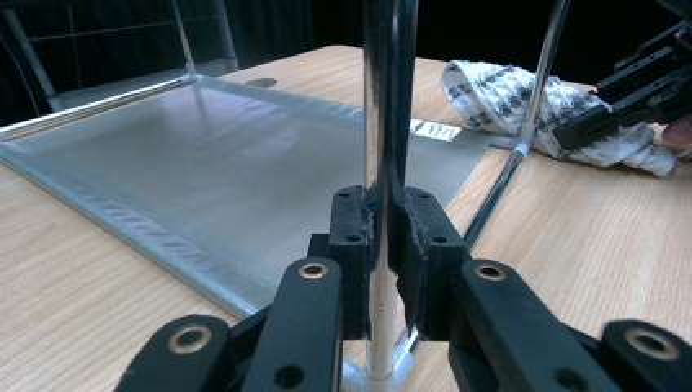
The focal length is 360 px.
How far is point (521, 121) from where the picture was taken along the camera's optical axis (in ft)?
1.038

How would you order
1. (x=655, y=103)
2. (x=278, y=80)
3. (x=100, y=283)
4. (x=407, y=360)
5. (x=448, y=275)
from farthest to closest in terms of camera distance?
(x=278, y=80) > (x=655, y=103) > (x=100, y=283) > (x=407, y=360) > (x=448, y=275)

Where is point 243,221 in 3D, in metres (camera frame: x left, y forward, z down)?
(0.074, 0.254, 0.018)

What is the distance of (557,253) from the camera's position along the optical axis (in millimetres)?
216

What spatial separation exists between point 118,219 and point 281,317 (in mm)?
257

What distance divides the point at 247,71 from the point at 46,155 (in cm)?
31.6

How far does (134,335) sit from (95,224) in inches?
4.77

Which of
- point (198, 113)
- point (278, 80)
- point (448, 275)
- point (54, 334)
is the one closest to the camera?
point (448, 275)

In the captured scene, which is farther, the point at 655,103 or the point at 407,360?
the point at 655,103

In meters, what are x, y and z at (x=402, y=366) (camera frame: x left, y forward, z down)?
(-0.025, 0.156, 0.075)

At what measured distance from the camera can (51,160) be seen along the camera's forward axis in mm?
345

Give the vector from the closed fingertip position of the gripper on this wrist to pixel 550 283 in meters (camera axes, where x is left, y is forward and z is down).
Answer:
(-0.105, 0.084, 0.041)

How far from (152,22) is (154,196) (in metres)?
1.703

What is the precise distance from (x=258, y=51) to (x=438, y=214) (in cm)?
218.5

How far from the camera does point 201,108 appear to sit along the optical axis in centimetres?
44.9

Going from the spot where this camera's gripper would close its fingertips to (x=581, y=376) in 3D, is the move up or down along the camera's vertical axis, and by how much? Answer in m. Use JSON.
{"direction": "down", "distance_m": 0.016}

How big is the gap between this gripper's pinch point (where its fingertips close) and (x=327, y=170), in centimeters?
19.8

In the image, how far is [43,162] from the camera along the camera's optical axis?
34.0 cm

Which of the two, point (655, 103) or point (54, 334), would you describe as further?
point (655, 103)

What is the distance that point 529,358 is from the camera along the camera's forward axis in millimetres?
49

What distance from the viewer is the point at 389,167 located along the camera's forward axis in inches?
3.39

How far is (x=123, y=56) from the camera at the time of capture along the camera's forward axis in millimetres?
1571

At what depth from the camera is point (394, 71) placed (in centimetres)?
7.5

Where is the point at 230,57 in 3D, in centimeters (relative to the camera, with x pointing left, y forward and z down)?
(55.6, 169.5, -66.7)

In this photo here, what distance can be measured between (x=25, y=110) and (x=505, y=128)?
1.713m

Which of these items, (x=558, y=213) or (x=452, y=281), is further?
(x=558, y=213)

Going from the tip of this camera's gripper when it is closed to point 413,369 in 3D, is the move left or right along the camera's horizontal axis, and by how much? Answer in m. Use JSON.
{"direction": "right", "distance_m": 0.021}
